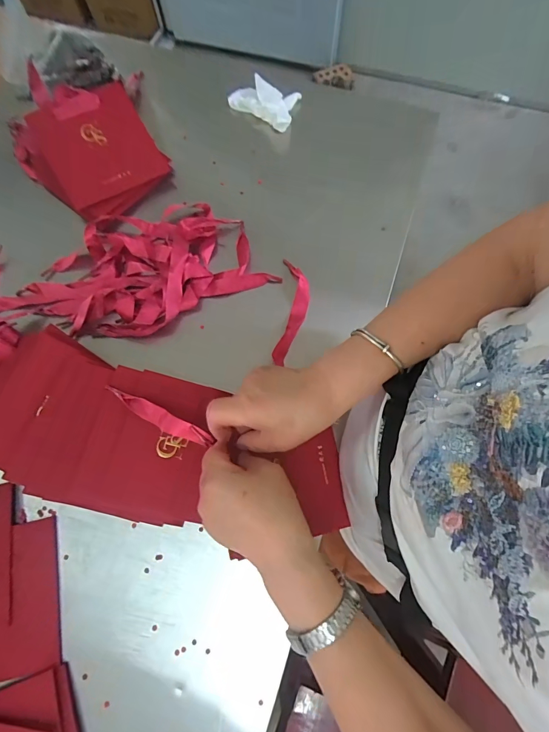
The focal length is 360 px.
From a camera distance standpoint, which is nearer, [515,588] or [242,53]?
[515,588]

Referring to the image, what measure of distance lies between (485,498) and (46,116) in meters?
0.651

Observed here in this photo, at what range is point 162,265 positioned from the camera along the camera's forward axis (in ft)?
1.507

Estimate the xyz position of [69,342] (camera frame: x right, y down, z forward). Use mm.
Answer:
(-230, -27, 403)

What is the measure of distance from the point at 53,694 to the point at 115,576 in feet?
0.351

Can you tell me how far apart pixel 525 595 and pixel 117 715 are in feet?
1.295

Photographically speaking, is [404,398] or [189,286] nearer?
[404,398]

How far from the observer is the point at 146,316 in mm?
441

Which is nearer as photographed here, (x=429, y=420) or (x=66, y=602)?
(x=429, y=420)

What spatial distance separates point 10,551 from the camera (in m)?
0.381

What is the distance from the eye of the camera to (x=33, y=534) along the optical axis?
390mm

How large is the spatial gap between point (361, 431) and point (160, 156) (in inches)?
18.70

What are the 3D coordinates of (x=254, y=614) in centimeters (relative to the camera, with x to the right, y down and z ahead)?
(-2.1, 25.7, 37.1)

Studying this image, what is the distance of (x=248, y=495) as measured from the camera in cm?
27.1

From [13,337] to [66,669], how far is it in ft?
1.206

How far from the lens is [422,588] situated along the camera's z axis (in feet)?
0.838

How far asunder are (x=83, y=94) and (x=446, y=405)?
60.6 cm

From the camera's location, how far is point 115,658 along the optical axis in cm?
35.7

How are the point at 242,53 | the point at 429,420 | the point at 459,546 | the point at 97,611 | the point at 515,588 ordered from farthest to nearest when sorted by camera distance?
1. the point at 242,53
2. the point at 97,611
3. the point at 429,420
4. the point at 459,546
5. the point at 515,588

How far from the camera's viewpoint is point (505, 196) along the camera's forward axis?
1470 millimetres

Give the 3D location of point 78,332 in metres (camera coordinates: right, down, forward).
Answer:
(-0.251, -0.043, 0.459)

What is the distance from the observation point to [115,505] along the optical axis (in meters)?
0.370

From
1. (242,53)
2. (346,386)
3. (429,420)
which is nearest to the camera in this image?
(429,420)
